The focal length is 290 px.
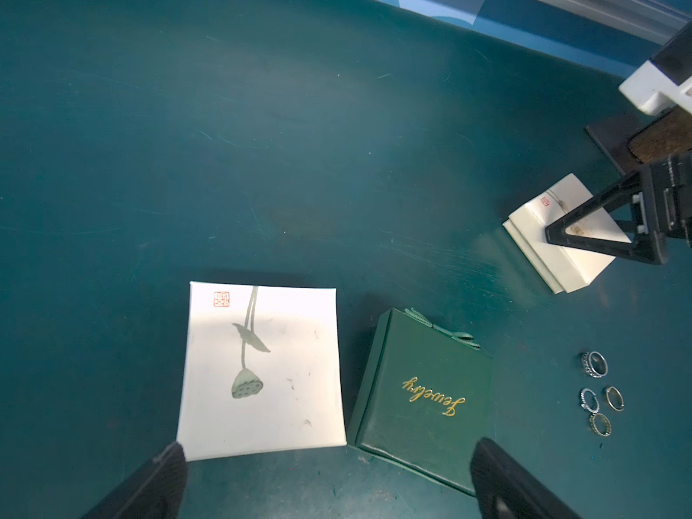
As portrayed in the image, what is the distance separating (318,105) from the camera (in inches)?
11.42

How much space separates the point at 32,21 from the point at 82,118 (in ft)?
0.327

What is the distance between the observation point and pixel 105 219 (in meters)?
0.189

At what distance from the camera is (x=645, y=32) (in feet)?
1.351

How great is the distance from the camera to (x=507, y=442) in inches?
8.73

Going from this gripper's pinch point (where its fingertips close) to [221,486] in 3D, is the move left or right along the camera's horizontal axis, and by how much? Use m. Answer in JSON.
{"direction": "left", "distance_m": 0.066}

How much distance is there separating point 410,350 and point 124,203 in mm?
217

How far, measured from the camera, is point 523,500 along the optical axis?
0.067m

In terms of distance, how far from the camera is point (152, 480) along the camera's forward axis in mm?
69

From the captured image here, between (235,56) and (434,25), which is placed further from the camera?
(434,25)

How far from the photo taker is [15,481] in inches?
5.10

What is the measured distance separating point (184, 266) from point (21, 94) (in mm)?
173

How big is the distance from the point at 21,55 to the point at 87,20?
0.060 m

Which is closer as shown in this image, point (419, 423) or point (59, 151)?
point (419, 423)

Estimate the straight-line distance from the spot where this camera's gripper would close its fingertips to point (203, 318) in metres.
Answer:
0.097

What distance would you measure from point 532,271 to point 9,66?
0.467 meters

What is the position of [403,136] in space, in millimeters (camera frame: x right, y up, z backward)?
(59, 119, -311)

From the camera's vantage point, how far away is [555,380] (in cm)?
25.8

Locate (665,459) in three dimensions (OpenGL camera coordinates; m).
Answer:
(0.283, -0.166, -0.265)

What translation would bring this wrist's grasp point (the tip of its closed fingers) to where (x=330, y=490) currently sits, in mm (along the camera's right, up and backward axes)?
(-4, -78, -80)

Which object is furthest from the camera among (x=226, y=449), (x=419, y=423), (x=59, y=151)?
(x=59, y=151)

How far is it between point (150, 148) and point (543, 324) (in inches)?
14.34

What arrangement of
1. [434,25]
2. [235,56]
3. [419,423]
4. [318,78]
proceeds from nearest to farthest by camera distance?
[419,423]
[235,56]
[318,78]
[434,25]

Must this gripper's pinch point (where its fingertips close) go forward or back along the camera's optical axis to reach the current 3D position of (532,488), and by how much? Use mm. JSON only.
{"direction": "back", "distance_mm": 24}

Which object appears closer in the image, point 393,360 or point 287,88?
point 393,360

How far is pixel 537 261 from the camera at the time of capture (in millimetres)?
294

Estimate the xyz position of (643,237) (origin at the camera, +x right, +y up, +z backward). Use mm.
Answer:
(208, 14, -217)
